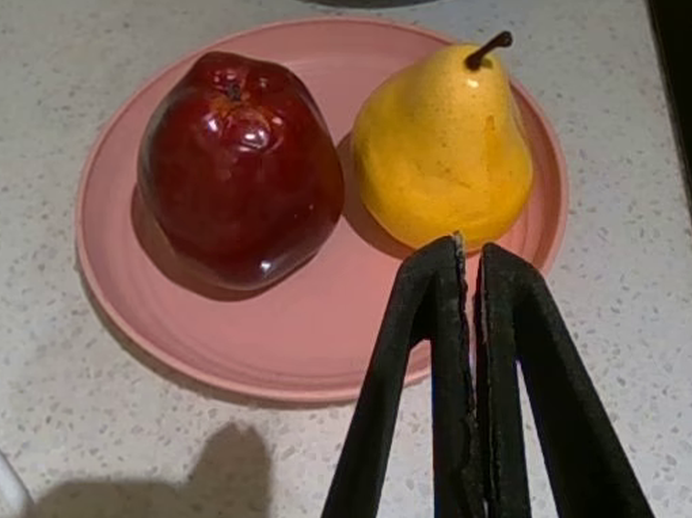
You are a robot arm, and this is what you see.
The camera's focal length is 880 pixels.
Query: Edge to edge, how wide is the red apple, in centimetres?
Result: Approx. 7.8 cm
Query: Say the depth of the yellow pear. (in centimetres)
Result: Approx. 31.3 cm
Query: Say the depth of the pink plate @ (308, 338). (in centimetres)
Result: Approx. 33.7 cm
